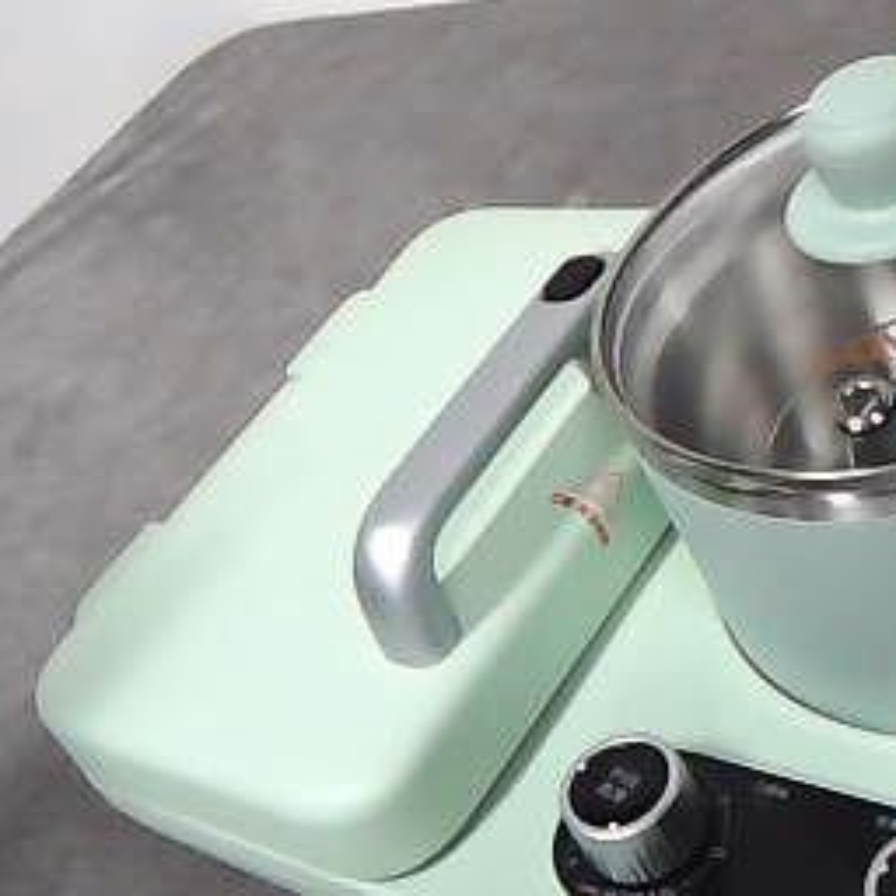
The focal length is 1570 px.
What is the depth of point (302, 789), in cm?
42.0
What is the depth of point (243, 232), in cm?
86.4
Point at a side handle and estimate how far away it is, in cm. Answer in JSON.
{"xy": [400, 596], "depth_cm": 41.7}
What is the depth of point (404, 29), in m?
0.969
